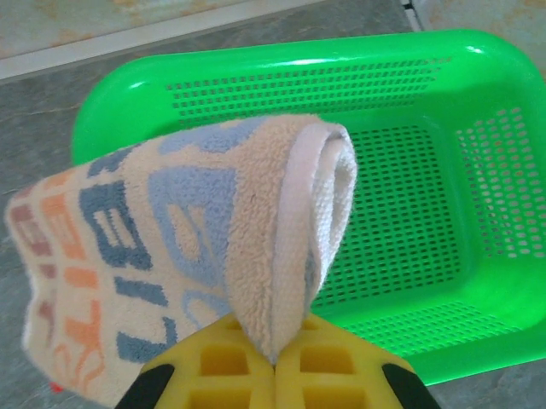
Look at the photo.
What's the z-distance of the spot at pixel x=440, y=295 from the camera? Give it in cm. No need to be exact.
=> 33 cm.
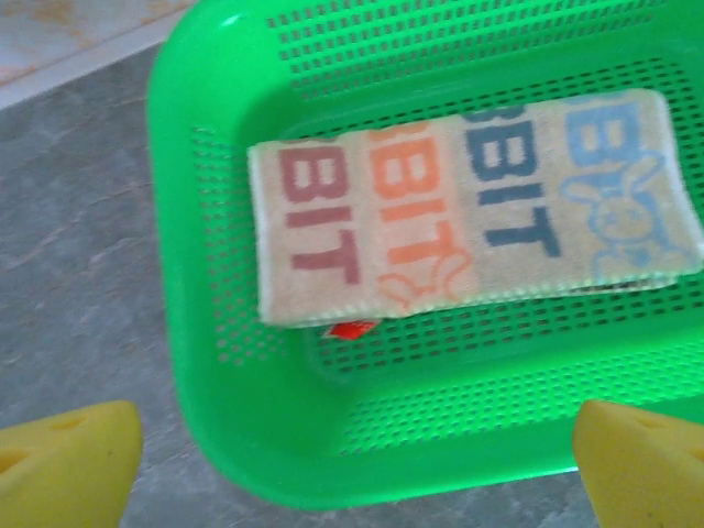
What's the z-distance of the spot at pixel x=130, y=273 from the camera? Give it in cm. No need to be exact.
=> 31 cm.
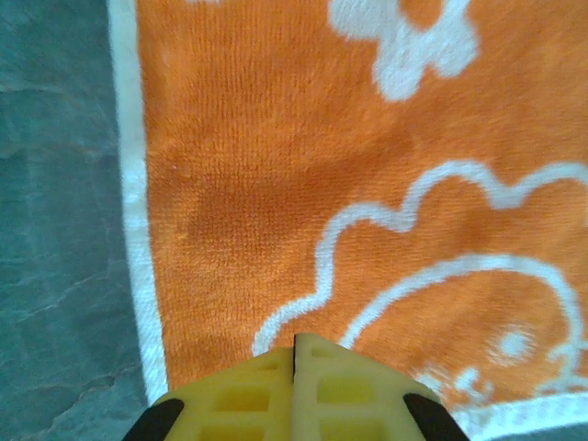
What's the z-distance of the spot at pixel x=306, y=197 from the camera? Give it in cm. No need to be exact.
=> 12 cm.
